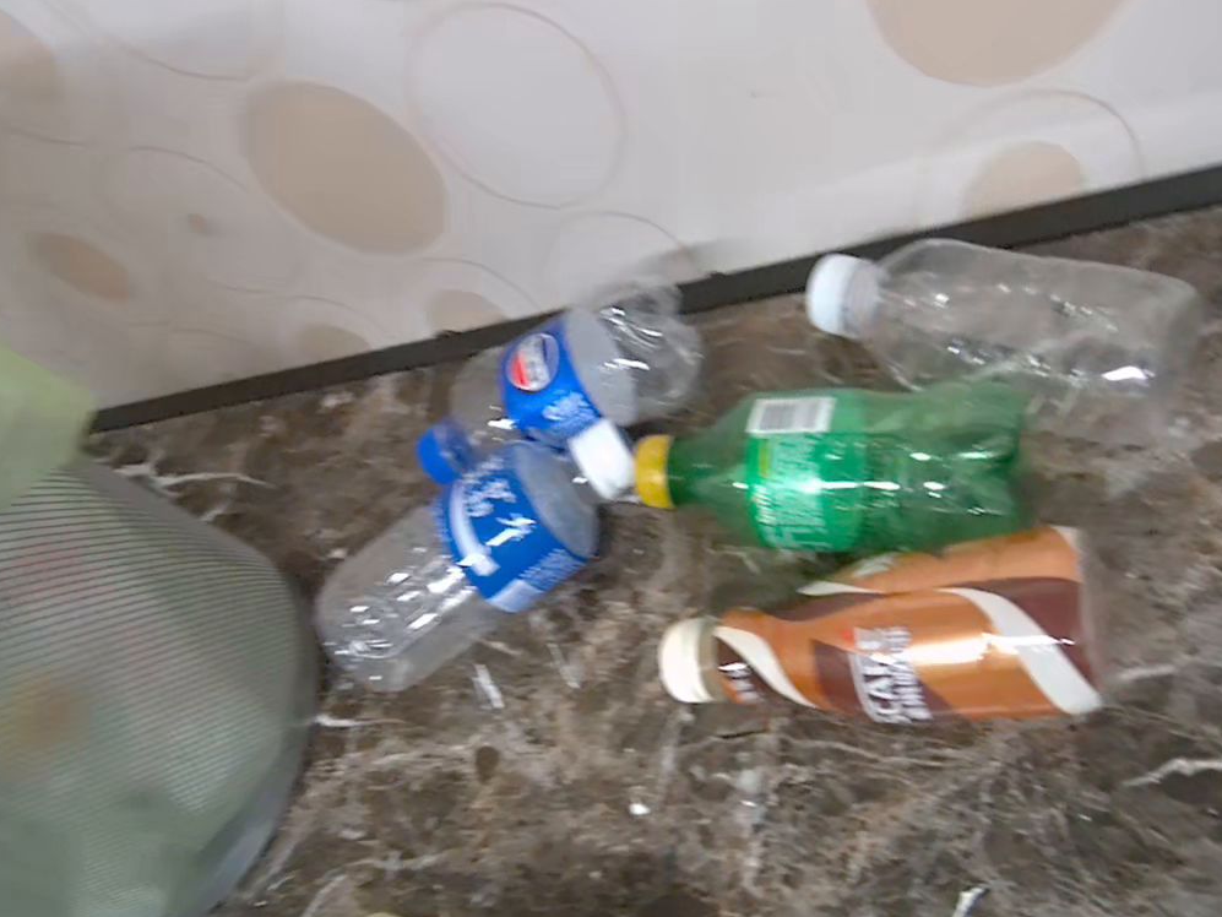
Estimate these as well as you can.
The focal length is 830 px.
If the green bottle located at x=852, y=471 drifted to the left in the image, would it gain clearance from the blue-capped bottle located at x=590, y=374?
no
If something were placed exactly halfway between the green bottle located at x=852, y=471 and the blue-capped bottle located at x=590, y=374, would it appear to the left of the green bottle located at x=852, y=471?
yes
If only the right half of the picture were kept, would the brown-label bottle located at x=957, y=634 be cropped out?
no
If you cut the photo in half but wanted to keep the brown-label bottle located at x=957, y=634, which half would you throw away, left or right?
left
